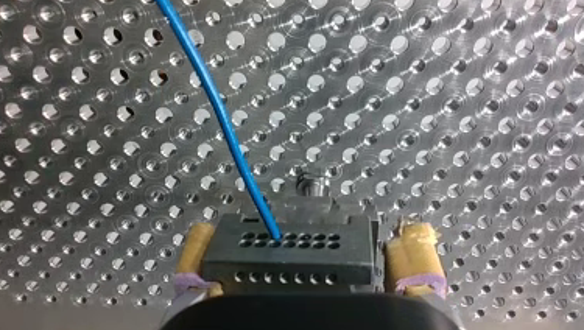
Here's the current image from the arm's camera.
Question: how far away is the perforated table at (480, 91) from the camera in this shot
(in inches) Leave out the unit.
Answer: 9.3

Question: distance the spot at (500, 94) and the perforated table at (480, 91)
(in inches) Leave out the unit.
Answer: 0.4

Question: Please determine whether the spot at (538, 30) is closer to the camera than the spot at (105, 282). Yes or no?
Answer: yes

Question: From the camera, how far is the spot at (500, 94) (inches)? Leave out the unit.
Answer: 9.3

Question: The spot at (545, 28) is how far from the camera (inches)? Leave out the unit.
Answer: 8.7

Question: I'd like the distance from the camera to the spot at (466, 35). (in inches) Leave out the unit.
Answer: 8.9

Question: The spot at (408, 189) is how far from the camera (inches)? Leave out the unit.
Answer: 10.4

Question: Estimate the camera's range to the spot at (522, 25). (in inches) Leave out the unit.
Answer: 8.7

